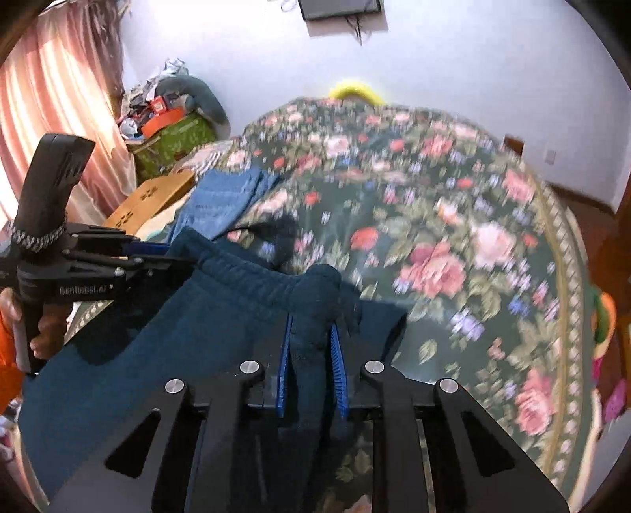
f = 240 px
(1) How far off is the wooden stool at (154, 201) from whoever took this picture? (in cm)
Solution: about 62 cm
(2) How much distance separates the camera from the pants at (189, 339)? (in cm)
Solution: about 15 cm
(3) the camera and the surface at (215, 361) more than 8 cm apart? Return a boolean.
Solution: true
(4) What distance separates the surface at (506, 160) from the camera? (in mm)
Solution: about 261 mm
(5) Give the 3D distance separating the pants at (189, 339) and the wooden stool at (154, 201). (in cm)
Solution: about 66 cm
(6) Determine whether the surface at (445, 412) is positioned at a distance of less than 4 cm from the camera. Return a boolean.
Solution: false
